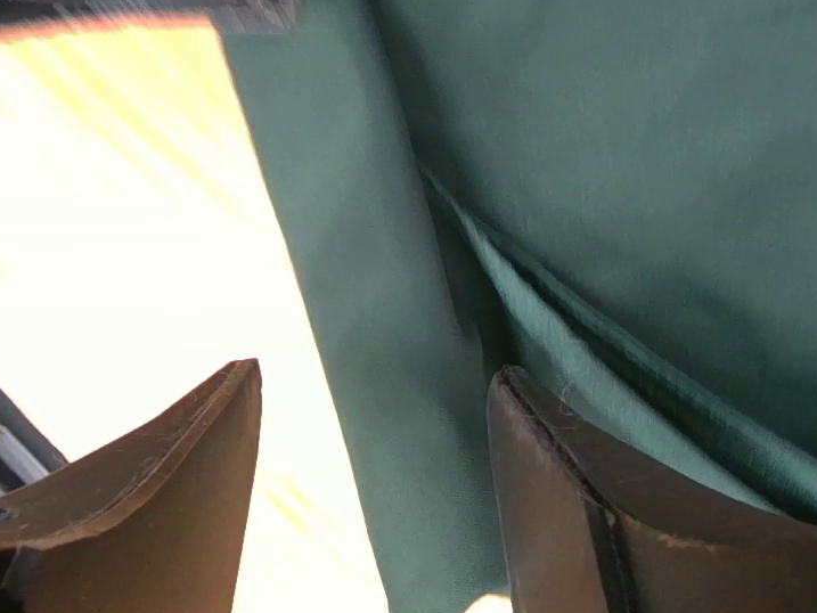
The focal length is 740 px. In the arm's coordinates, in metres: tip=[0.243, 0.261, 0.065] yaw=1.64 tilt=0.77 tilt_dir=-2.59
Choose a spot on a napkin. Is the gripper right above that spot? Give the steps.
Napkin: at (767, 145)
Where the gripper would land: (424, 341)
Offset right in the image ≈ 0.069 m
Offset up in the image ≈ 0.046 m
Image right, in the arm's axes = (cos(yaw), sin(yaw)) = (cos(1.64), sin(1.64)) = (-0.069, 0.998)
Image up, in the arm's axes = (-sin(yaw), cos(yaw)) = (-0.998, -0.069)
Move = offset right · image right + offset up · image up = 0.069 · (-0.069, 0.998) + 0.046 · (-0.998, -0.069) = (-0.051, 0.066) m
Target = tip + move = (0.243, 0.261) + (-0.051, 0.066) = (0.192, 0.327) m
Distance to move = √((-0.051)² + 0.066²) = 0.083 m
Lined up (within 0.02 m)? 0.083 ≥ 0.02, so no
